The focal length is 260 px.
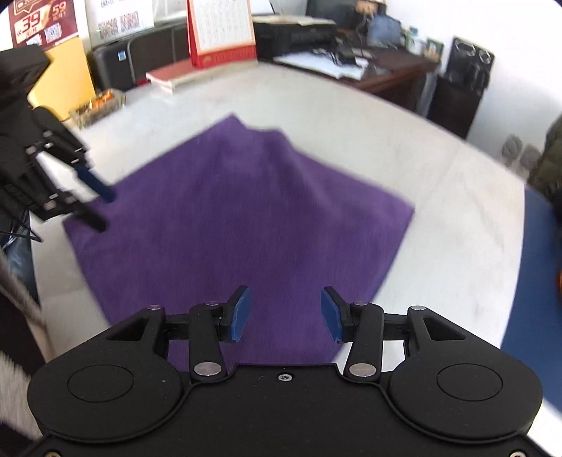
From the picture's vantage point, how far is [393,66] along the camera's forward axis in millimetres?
851

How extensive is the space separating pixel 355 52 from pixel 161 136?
952 mm

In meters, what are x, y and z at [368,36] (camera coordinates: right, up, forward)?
(0.540, 1.276, 1.295)

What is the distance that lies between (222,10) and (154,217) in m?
0.574

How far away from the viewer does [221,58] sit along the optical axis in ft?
1.805

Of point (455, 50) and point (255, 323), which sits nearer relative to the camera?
point (255, 323)

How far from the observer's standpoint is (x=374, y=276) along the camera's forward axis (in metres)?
0.223

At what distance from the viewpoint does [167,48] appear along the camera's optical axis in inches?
21.91

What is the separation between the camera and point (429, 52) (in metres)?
1.182

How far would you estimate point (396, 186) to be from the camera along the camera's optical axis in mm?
312

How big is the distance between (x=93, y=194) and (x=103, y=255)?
0.128 meters

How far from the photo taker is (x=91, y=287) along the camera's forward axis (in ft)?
0.669

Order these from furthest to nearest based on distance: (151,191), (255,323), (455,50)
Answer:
(455,50), (151,191), (255,323)

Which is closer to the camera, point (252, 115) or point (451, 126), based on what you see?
point (252, 115)

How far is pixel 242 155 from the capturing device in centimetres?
33.5

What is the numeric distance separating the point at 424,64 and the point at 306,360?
4.857 feet

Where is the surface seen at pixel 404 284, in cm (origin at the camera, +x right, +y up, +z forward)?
(11.0, -4.8, 22.3)

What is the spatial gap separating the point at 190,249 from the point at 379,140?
0.326 m

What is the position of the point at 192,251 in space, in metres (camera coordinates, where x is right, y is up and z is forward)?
(-0.087, -0.018, 0.235)

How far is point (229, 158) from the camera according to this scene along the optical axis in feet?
1.084

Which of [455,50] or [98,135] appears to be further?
[455,50]

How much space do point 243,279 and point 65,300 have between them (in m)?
0.197

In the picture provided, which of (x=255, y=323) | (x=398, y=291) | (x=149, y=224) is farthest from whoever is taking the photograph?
(x=149, y=224)
